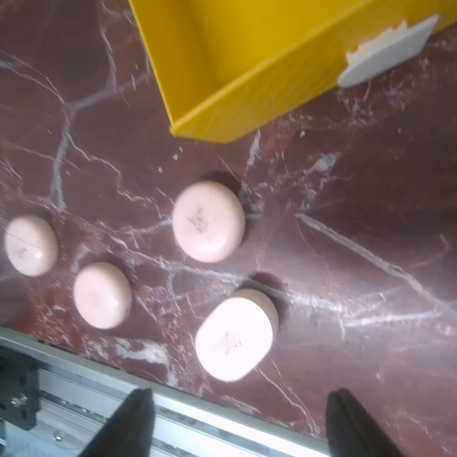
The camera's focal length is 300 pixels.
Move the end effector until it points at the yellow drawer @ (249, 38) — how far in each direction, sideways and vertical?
Right by 0.2 inches and up by 4.1 inches

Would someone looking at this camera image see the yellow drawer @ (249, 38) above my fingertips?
Yes

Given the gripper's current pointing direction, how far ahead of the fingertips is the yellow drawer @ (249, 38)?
Around 5.9 inches

